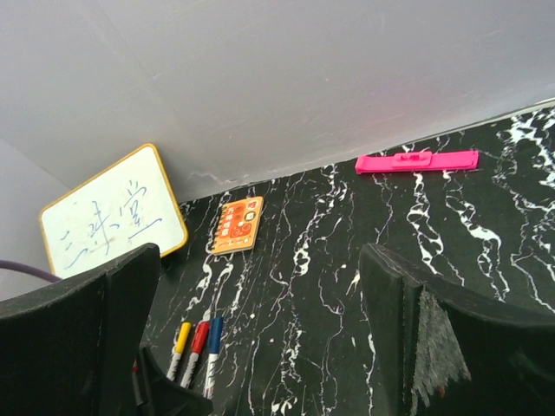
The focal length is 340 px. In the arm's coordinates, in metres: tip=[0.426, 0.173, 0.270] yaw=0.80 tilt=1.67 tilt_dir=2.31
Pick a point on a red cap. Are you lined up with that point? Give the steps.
Red cap: pixel (201, 333)
Going straight down, the gripper lands at: (405, 404)
Gap right in the picture ≈ -0.237 m
Gap up in the picture ≈ 0.124 m
Picture right, in the arm's axes = (cos(yaw), sin(yaw)) = (cos(0.80), sin(0.80)) = (0.697, 0.717)
Picture up, in the arm's axes = (-sin(yaw), cos(yaw)) = (-0.717, 0.697)
Move = gap right * picture right + gap up * picture up = -0.237 * (0.697, 0.717) + 0.124 * (-0.717, 0.697) = (-0.254, -0.084) m
New position = tip + move = (0.426, 0.173) + (-0.254, -0.084) = (0.172, 0.089) m
Distance to move = sqrt((-0.254)^2 + (-0.084)^2) = 0.268 m
Lined up (within 0.02 m)? 0.268 >= 0.02, so no
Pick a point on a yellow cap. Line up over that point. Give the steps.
Yellow cap: pixel (186, 327)
Going straight down, the gripper lands at: (405, 404)
Gap right in the picture ≈ -0.267 m
Gap up in the picture ≈ 0.140 m
Picture right, in the arm's axes = (cos(yaw), sin(yaw)) = (cos(0.80), sin(0.80)) = (0.697, 0.717)
Picture up, in the arm's axes = (-sin(yaw), cos(yaw)) = (-0.717, 0.697)
Move = gap right * picture right + gap up * picture up = -0.267 * (0.697, 0.717) + 0.140 * (-0.717, 0.697) = (-0.286, -0.094) m
New position = tip + move = (0.426, 0.173) + (-0.286, -0.094) = (0.140, 0.079) m
Distance to move = sqrt((-0.286)^2 + (-0.094)^2) = 0.301 m
Lined up already (within 0.02 m)? 0.301 >= 0.02, so no
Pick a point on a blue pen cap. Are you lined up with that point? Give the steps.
Blue pen cap: pixel (217, 324)
Going straight down, the gripper lands at: (405, 404)
Gap right in the picture ≈ -0.215 m
Gap up in the picture ≈ 0.133 m
Picture right, in the arm's axes = (cos(yaw), sin(yaw)) = (cos(0.80), sin(0.80)) = (0.697, 0.717)
Picture up, in the arm's axes = (-sin(yaw), cos(yaw)) = (-0.717, 0.697)
Move = gap right * picture right + gap up * picture up = -0.215 * (0.697, 0.717) + 0.133 * (-0.717, 0.697) = (-0.245, -0.061) m
New position = tip + move = (0.426, 0.173) + (-0.245, -0.061) = (0.181, 0.112) m
Distance to move = sqrt((-0.245)^2 + (-0.061)^2) = 0.252 m
Lined up (within 0.02 m)? 0.252 >= 0.02, so no
